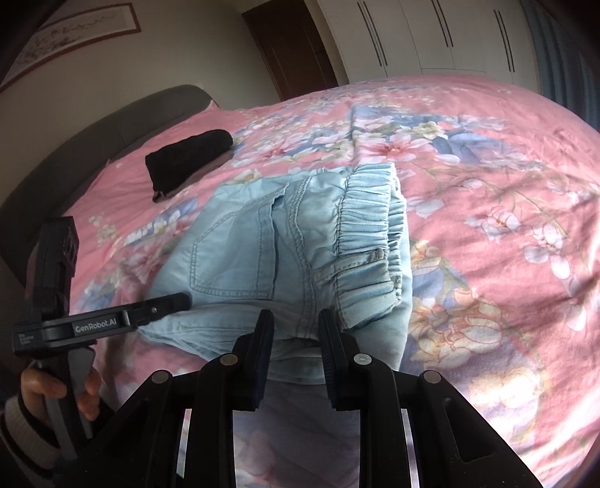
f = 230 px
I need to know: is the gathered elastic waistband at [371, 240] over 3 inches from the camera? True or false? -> true
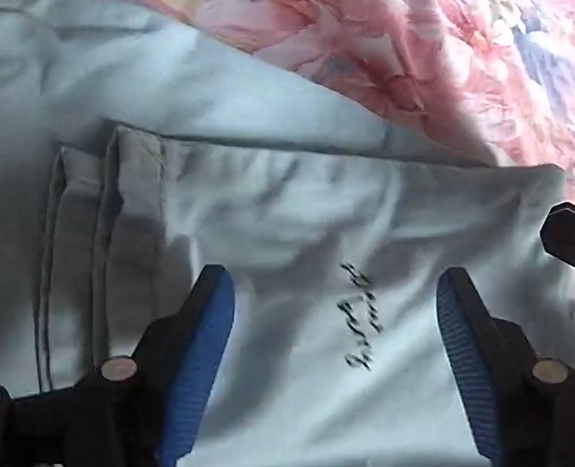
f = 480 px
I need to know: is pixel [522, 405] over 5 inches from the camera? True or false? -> false
